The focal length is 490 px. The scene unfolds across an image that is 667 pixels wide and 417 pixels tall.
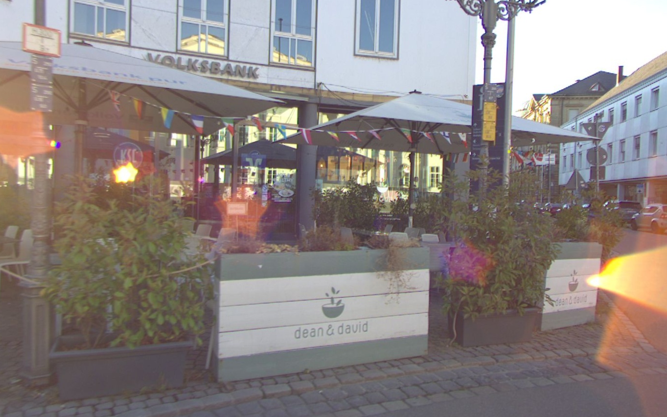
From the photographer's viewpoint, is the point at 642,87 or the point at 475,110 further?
the point at 642,87

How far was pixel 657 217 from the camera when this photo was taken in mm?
27537

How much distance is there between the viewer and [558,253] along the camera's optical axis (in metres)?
5.64

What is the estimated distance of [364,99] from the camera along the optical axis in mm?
13362

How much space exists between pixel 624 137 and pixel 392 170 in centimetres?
2317

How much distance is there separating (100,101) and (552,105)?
7844 centimetres

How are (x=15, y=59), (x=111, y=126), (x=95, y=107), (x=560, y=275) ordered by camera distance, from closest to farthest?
(x=15, y=59), (x=560, y=275), (x=95, y=107), (x=111, y=126)

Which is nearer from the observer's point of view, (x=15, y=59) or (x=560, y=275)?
(x=15, y=59)

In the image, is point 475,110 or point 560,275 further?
point 475,110

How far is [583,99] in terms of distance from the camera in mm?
74885

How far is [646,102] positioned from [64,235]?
50.3 meters

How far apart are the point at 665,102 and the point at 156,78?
45407mm

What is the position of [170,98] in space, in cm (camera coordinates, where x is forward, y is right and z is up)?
(782, -268, 174)

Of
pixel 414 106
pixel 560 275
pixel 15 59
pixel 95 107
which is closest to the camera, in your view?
pixel 15 59

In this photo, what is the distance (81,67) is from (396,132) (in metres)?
7.16

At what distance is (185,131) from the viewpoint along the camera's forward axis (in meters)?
9.29

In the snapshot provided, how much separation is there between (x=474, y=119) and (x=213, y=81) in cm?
329

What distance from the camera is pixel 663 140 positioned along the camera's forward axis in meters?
40.2

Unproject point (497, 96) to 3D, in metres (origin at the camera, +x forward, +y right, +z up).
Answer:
(6.12, 2.02, 1.34)

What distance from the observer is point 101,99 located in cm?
669

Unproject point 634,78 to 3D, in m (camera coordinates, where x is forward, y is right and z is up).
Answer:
(53.34, 32.08, 13.41)

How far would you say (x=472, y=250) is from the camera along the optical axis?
191 inches

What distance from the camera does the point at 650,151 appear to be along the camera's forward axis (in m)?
42.5
